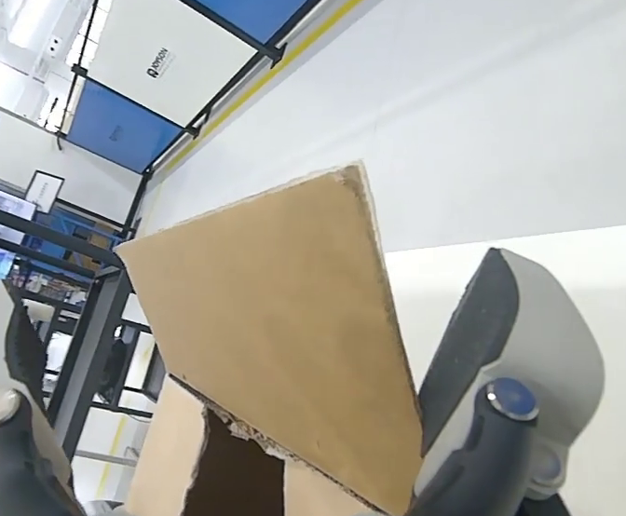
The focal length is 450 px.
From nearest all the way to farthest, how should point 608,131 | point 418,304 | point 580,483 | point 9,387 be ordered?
point 9,387 < point 580,483 < point 418,304 < point 608,131

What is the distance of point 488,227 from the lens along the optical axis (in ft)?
3.608

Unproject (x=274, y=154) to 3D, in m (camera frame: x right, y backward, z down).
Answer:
(-0.183, -2.142, -0.463)

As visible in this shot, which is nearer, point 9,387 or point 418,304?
point 9,387

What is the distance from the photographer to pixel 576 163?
99.0cm

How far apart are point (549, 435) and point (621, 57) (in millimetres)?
1205

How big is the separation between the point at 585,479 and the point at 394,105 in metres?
1.475

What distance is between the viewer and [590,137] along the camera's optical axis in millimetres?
988

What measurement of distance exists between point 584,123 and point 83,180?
3.530 m

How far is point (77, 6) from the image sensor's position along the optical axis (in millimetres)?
4114

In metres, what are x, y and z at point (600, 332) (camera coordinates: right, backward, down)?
(0.167, -0.279, 0.046)

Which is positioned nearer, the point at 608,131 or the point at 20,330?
the point at 20,330

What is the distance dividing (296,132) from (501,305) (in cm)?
206.7

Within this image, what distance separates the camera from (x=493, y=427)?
0.075 metres

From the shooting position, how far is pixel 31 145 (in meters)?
3.397

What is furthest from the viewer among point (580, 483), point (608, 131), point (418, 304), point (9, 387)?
point (608, 131)

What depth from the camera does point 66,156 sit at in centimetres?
349.8

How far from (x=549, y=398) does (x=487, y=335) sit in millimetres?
14

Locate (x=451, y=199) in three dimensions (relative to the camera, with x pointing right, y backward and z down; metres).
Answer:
(0.360, -1.217, -0.137)

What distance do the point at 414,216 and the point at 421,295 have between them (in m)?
0.928

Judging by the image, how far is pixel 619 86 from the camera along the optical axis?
980mm

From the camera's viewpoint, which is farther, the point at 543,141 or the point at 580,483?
the point at 543,141

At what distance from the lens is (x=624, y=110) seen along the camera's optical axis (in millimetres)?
954
